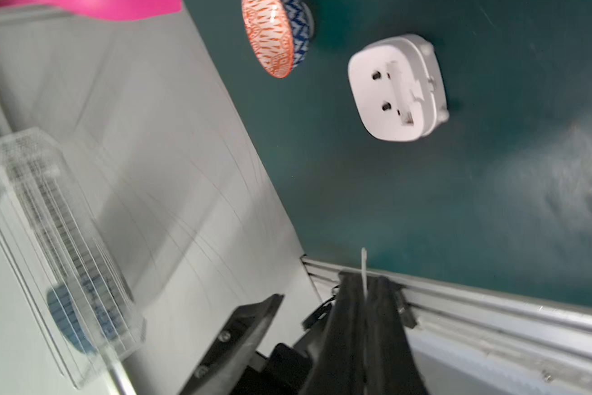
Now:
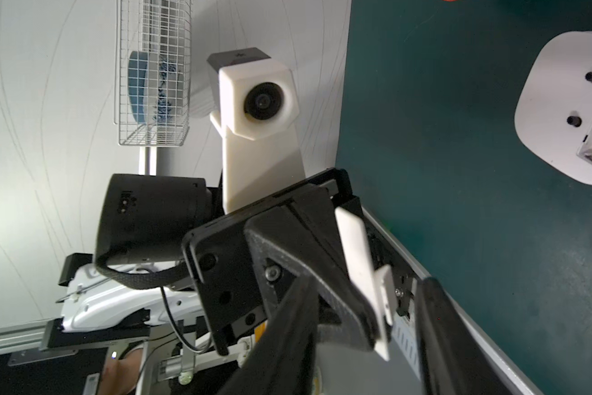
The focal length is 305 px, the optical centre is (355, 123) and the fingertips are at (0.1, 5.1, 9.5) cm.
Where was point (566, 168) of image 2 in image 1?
[403, 137]
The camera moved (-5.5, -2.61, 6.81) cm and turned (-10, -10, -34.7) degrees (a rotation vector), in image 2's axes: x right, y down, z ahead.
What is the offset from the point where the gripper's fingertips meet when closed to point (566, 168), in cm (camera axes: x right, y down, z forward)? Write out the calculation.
Match in image 1: (403, 137)
Lens distortion: small
Corrected for the turn = (403, 137) rotated by (10, 10, 34.7) degrees = (455, 128)
Shift in x = 455 − 566 = -111 px
Pixels from centre = 455 − 355 = 100 px
Depth = (focal length × move right − pixels from centre × move ahead) / shift = (305 × (-5.5) − 100 × 6.81) / (-111) = (-1677.5 − 681) / (-111) = -2358.5 / (-111) = 21.2 cm
Right of the camera = (x − centre x) × depth / focal length = (566 − 355) × 21.2 / 305 = 14.7 cm
Down from the camera = (y − centre y) × depth / focal length = (168 − 123) × 21.2 / 305 = 3.1 cm
From the fingertips = (right, down, depth) − fingertips = (14.7, 3.1, 21.2) − (0.1, 5.1, 9.5) = (14.6, -2.0, 11.7) cm
Would closing now pinch that exact spot? no
